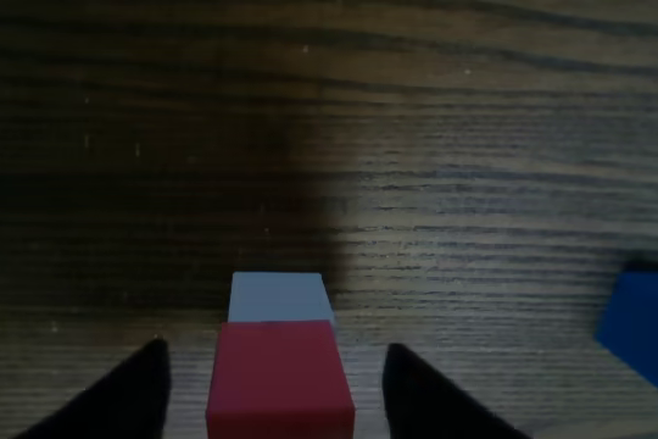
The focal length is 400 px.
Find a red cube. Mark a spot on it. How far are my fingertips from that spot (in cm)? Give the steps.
Where the fingertips would meet: pixel (272, 366), depth ≈ 9.6 cm
Red cube: pixel (278, 388), depth ≈ 7.2 cm
Ahead = object depth − fingertip depth = 7.2 − 9.6 = -2.4 cm
Right of the fingertips ≈ 0.1 cm
Down from the fingertips ≈ -0.5 cm
Total distance = √(ahead² + right² + down²) = √((-2.4)² + 0.1² + (-0.5)²) = 2.5 cm
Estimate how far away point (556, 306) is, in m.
0.124
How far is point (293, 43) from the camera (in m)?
0.096
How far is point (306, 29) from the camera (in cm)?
9.5
